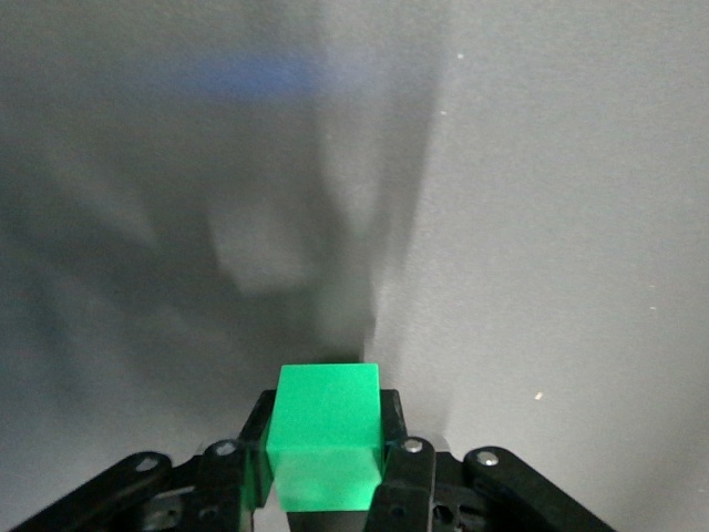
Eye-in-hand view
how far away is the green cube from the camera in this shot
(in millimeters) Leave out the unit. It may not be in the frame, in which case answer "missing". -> 128
